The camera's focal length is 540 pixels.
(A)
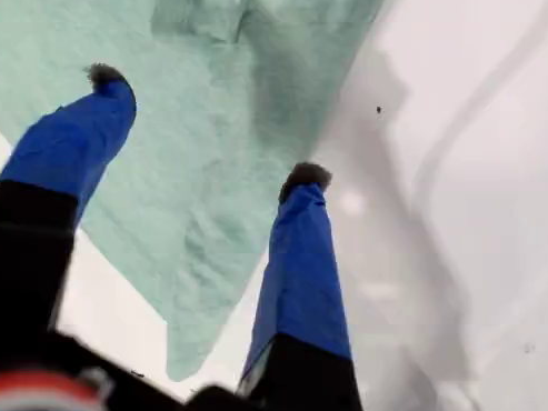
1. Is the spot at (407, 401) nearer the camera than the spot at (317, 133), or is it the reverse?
the spot at (317, 133)
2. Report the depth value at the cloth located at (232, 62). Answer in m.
0.273 meters
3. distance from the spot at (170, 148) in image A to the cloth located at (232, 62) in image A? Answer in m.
0.065 meters
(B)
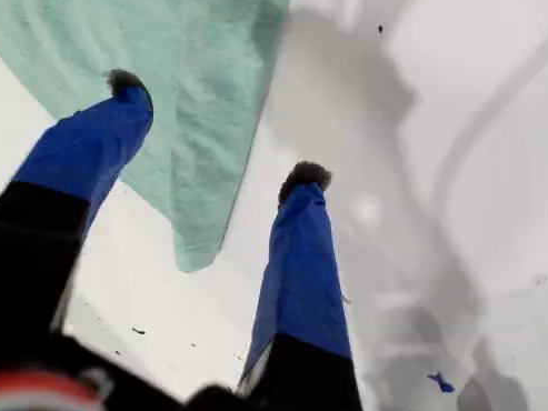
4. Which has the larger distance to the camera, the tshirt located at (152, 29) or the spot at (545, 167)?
the tshirt located at (152, 29)
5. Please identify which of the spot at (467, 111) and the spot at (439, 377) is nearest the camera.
the spot at (467, 111)
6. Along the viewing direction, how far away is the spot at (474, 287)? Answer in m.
0.268 meters
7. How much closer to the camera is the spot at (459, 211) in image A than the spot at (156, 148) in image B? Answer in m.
0.057 meters
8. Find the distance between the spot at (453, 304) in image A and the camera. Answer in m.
0.278 meters
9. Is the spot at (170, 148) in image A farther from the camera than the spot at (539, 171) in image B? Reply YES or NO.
YES
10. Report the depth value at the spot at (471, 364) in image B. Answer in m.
0.285 meters
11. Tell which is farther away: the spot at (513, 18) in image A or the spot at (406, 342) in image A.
the spot at (406, 342) in image A
